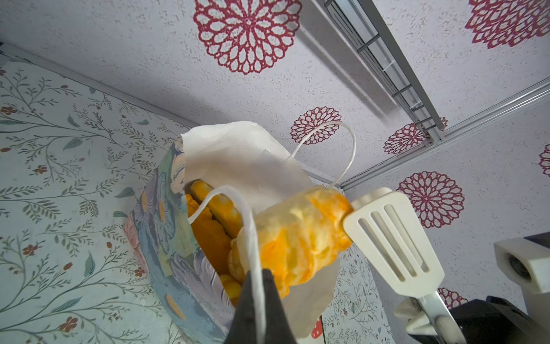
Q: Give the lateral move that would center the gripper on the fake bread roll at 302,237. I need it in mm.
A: 36 mm to the right
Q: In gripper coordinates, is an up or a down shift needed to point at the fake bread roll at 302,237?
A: down
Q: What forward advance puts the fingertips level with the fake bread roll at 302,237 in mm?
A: 52 mm
